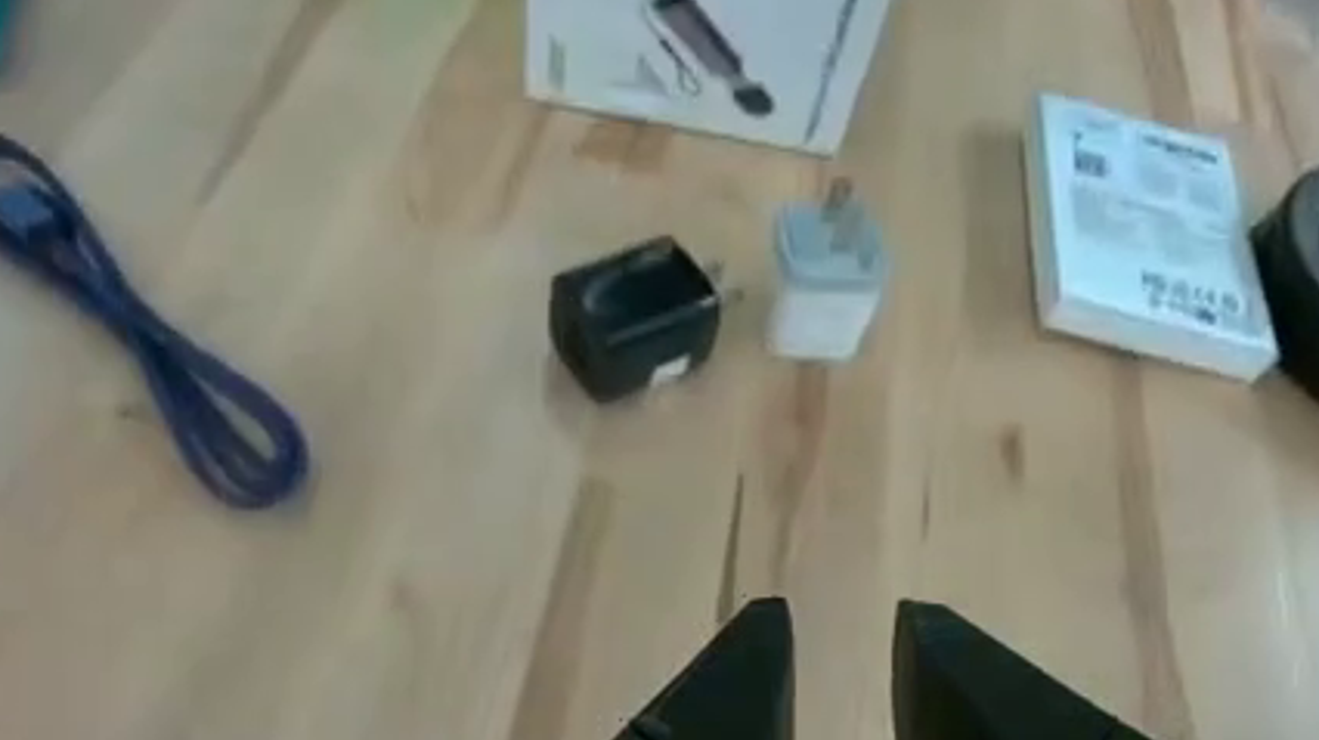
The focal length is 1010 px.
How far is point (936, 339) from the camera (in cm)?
33.9
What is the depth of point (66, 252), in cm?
27.5
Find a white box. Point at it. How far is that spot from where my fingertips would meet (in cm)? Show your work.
Where the fingertips would meet: at (862, 651), depth ~ 10.9 cm
White box: at (704, 26), depth ~ 33.4 cm
Ahead = object depth - fingertip depth = 33.4 - 10.9 = 22.5 cm
Right of the fingertips ~ -3.0 cm
Down from the fingertips ~ -16.8 cm
Straight-line distance = sqrt(ahead**2 + right**2 + down**2) = sqrt(22.5**2 + (-3.0)**2 + (-16.8)**2) = 28.2 cm
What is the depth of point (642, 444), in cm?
29.1
